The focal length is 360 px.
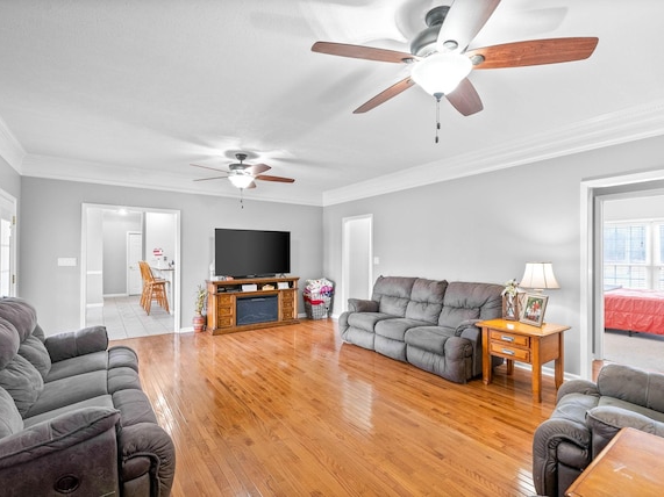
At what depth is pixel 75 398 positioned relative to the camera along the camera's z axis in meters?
2.16

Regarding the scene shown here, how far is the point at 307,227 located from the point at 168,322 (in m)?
3.28

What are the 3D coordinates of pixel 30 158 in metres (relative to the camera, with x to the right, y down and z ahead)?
(-3.95, -1.18, 4.74)

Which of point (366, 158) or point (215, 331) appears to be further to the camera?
point (215, 331)

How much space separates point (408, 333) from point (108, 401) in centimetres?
298

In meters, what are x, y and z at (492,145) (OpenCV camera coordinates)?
(1.89, -1.21, 4.15)

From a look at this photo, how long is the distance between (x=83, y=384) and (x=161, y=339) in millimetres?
3344

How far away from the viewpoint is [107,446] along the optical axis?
4.88ft

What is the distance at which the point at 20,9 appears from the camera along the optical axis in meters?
1.86

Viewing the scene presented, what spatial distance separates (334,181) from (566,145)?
140 inches

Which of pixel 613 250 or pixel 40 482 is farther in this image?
pixel 613 250

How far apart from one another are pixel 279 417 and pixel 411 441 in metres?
1.05

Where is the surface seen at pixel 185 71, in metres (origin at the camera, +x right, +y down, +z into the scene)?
(-1.02, -1.23, 2.49)

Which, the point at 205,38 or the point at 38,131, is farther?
the point at 38,131

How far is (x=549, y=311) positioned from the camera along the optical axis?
3.85m

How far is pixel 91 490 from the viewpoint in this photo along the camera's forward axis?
144cm

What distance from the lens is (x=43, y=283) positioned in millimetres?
4918

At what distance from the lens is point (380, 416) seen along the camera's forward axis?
2.88m

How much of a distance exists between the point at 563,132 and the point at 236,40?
129 inches

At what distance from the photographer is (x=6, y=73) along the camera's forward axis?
2.53 meters

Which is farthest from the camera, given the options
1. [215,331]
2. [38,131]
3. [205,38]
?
[215,331]

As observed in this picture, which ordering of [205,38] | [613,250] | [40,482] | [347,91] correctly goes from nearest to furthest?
[40,482] < [205,38] < [347,91] < [613,250]

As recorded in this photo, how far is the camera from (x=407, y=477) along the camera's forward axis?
2.09m
